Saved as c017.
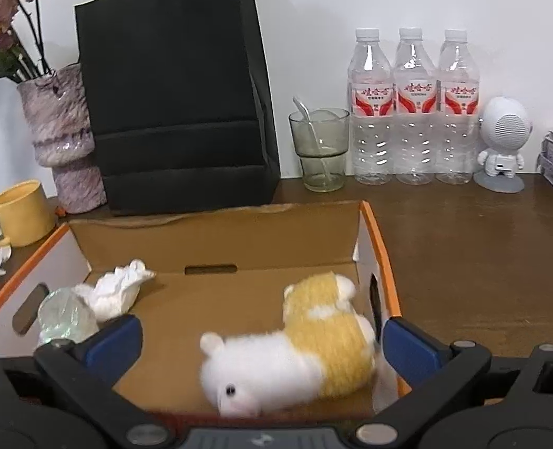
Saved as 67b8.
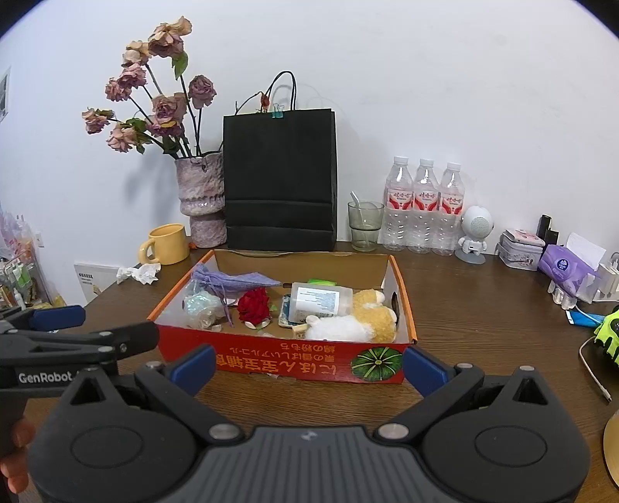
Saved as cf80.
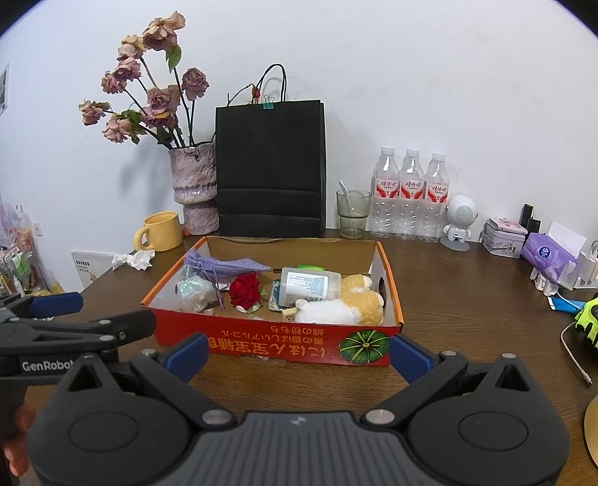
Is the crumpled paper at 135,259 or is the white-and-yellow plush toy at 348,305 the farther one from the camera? the crumpled paper
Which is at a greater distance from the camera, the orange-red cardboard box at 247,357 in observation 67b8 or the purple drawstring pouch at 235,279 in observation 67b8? the purple drawstring pouch
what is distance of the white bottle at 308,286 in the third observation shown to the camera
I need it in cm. 37.5 cm
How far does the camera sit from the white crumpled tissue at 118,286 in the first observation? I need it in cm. 35.3 cm
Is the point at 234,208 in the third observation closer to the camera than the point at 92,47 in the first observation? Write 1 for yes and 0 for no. 0
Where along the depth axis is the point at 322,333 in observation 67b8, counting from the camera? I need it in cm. 35.3 cm
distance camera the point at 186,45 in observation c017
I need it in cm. 44.8 cm
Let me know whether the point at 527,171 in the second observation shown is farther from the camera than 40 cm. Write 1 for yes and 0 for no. 1
